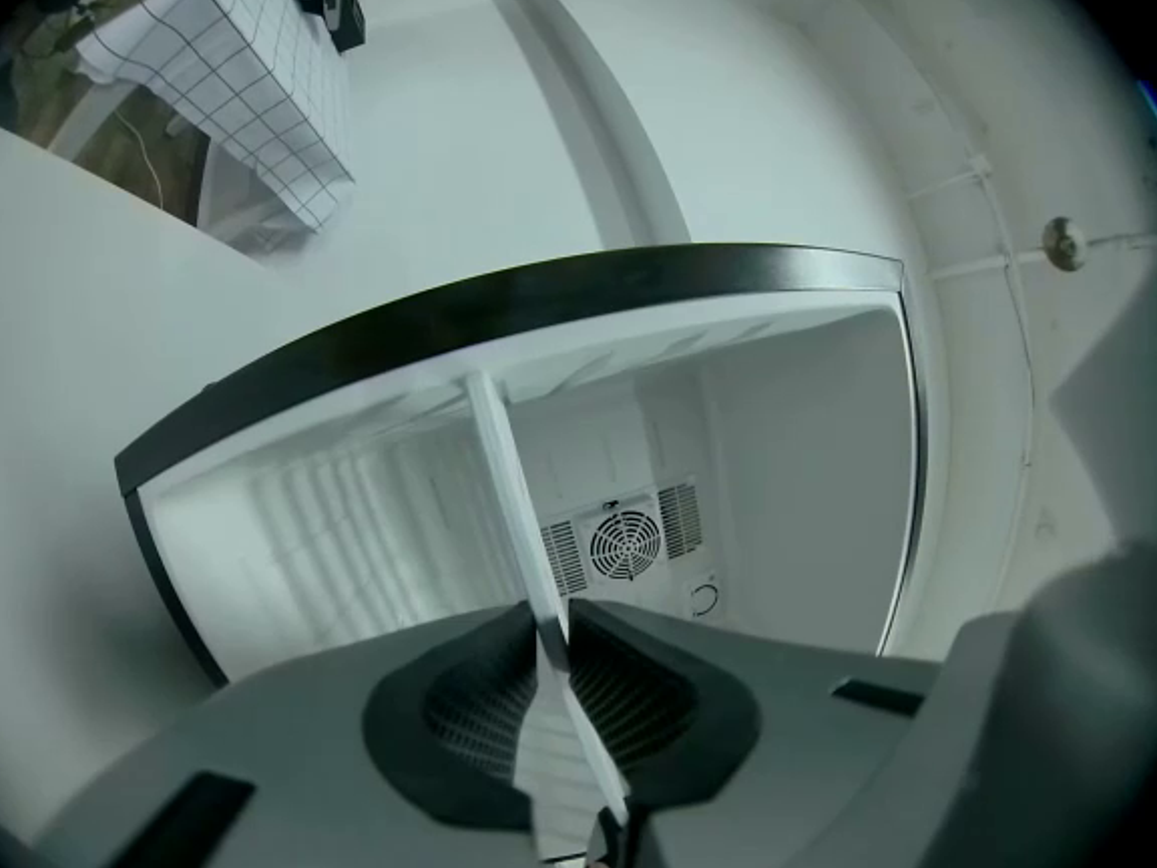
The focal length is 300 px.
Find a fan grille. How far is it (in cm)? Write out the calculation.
Pixel: (621, 539)
Endpoints: (599, 571), (651, 518)
Size in pixels = √((651 − 599)² + (571 − 518)²) = 74 px
Physical size ≈ 8.4 cm
Distance = focal length × physical size / size in pixels = 300 × 8.4 / 74 = 34.1 cm
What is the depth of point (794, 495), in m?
0.234
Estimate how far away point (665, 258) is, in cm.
8.9
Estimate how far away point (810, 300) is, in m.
0.100
